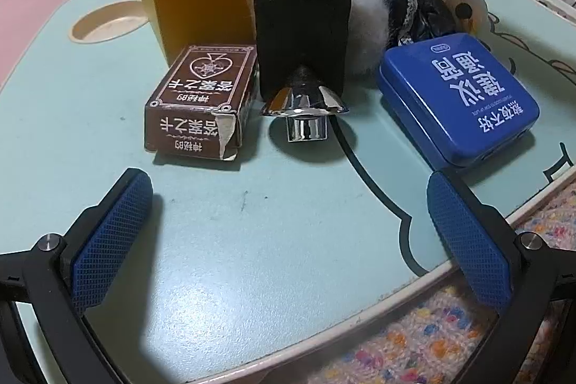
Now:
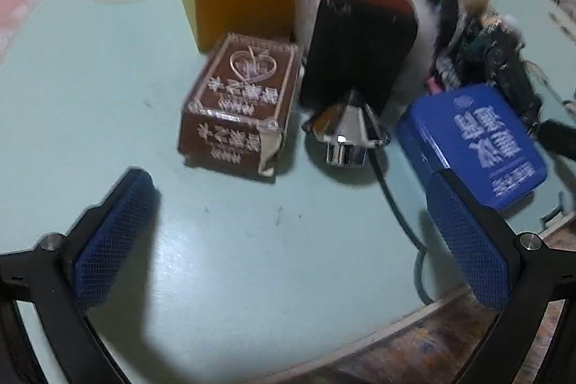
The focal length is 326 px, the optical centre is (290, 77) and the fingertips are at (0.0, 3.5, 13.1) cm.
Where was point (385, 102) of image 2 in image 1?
[342, 79]
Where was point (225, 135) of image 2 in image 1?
[185, 126]
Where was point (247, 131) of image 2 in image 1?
[203, 119]
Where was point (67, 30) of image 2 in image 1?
[54, 70]
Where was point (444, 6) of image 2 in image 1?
out of view
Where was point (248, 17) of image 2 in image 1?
[212, 34]
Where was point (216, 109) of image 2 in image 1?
[174, 103]
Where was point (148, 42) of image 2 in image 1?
[124, 70]
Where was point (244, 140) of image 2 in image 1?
[202, 128]
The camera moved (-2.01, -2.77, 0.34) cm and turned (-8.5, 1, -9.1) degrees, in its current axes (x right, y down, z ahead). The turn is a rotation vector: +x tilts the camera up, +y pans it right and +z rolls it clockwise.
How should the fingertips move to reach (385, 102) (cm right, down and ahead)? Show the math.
Same point in image 1: (342, 79)
Lens distortion: small
Without the rotation = (342, 79) rotated by (8.5, -1, 9.1) degrees = (339, 38)
Shift in y = 38 - 102 = -64 px
Pixels from centre = 38 - 77 = -39 px
Depth = (focal length * move down - pixels from centre * move ahead) / shift = (326 * (-2.77) - (-39) * 0.34) / (-64) = (-903.02 - (-13.26)) / (-64) = -889.76 / (-64) = 13.9 cm
Right of the camera = (x - centre x) * depth / focal length = (385 - 290) * 13.9 / 326 = 4.1 cm
Down from the camera = (y - centre y) * depth / focal length = (102 - 77) * 13.9 / 326 = 1.1 cm
From the fingertips = (right, down, depth) - fingertips = (4.1, 1.1, 13.9) - (0.0, 3.5, 13.1) = (4.1, -2.4, 0.8) cm
Between the fingers? no
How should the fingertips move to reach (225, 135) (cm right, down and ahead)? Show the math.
Same point in image 1: (185, 126)
Lens distortion: small
Without the rotation = (185, 126) rotated by (8.5, -1, 9.1) degrees = (177, 60)
Shift in y = 60 - 135 = -75 px
Pixels from centre = 60 - 77 = -17 px
Depth = (focal length * move down - pixels from centre * move ahead) / shift = (326 * (-2.77) - (-17) * 0.34) / (-75) = (-903.02 - (-5.78)) / (-75) = -897.24 / (-75) = 12.0 cm
Right of the camera = (x - centre x) * depth / focal length = (225 - 290) * 12.0 / 326 = -2.4 cm
Down from the camera = (y - centre y) * depth / focal length = (135 - 77) * 12.0 / 326 = 2.1 cm
From the fingertips = (right, down, depth) - fingertips = (-2.4, 2.1, 12.0) - (0.0, 3.5, 13.1) = (-2.4, -1.4, -1.1) cm
Between the fingers? maybe
